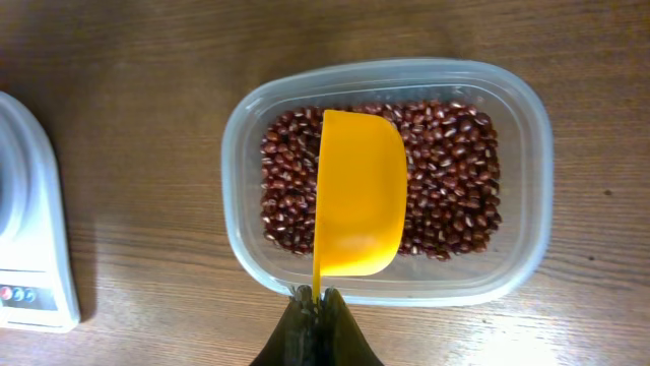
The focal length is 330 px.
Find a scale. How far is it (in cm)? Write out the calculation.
Pixel: (39, 308)
Edges: (39, 125), (39, 330)
Apparent span = 330 - 125 = 205 px
Real span ~ 18.7 cm
Depth = focal length * real span / apparent span = 330 * 18.7 / 205 = 30.1 cm
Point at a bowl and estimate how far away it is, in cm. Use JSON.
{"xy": [465, 281], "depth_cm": 16.4}
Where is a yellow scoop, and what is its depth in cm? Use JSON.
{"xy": [362, 161], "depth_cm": 10.8}
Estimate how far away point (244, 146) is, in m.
0.18
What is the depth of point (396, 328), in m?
0.24
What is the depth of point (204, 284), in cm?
27.4
